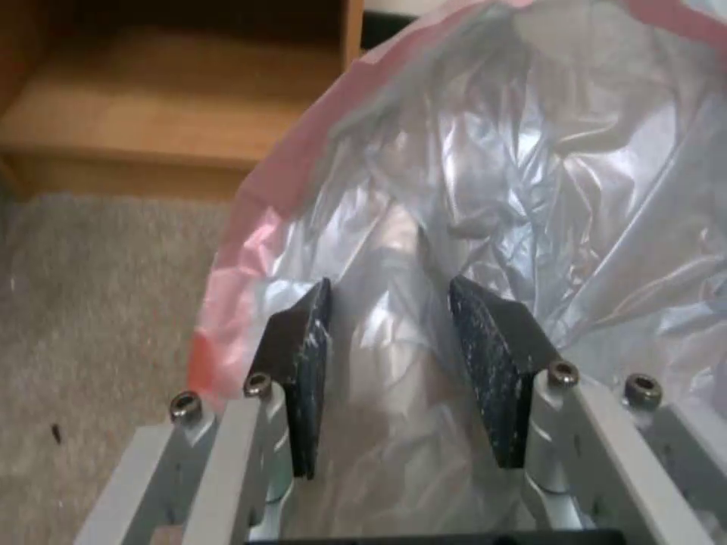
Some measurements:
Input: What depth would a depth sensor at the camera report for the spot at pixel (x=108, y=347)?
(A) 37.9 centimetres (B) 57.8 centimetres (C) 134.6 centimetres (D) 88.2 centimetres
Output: A
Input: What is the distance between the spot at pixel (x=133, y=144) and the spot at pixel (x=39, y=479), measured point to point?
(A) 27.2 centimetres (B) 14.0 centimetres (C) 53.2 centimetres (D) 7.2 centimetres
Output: A
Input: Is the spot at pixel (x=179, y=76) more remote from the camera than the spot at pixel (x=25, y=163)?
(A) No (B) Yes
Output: B
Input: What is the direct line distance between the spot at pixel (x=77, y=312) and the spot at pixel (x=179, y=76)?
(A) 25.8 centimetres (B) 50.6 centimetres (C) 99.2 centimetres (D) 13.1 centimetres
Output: A
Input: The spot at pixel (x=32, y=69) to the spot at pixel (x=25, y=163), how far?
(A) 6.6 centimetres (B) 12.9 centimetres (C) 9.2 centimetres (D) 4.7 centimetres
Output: C
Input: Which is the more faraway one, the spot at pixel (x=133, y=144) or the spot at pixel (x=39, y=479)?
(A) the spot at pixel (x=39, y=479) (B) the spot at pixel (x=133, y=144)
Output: B
